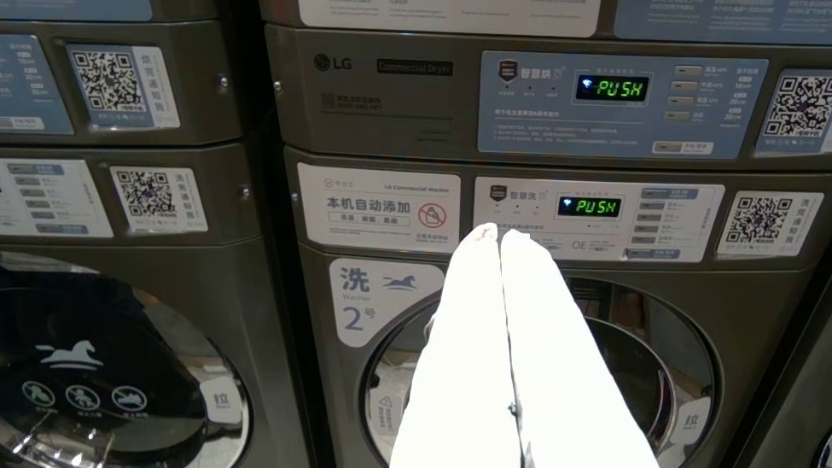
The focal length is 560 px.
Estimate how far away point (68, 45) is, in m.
0.568
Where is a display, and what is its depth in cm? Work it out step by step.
Pixel: (596, 88)
Endpoints: (576, 86), (647, 89)
Span in the image = √((647 − 576)² + (89 − 86)²) = 71 px
Actual span ≈ 7.1 cm
Depth = focal length × actual span / span in the image = 560 × 7.1 / 71 = 56.0 cm
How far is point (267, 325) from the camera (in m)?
0.821
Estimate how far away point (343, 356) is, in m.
0.813
